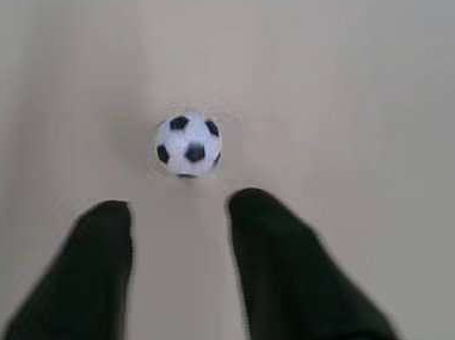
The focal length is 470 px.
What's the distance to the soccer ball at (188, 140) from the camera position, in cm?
17.9 centimetres
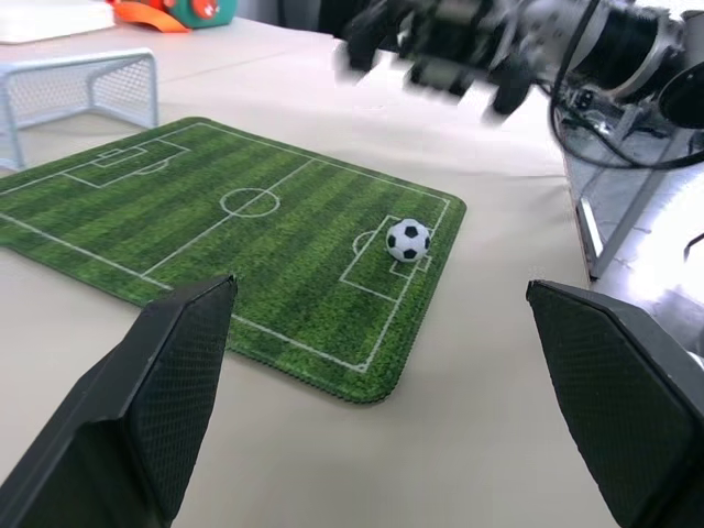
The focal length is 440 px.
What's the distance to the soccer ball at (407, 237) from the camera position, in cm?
21.8 centimetres
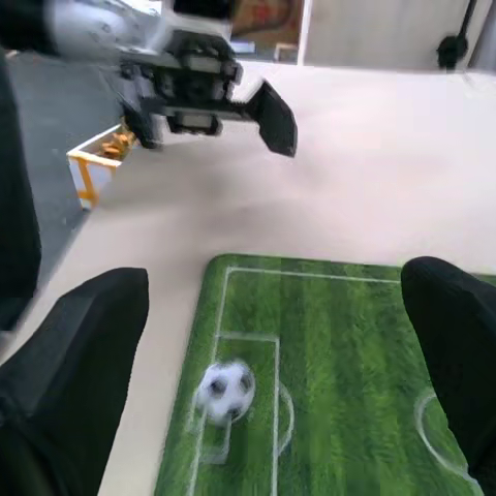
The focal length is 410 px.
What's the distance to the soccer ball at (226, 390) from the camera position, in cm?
18.3 centimetres
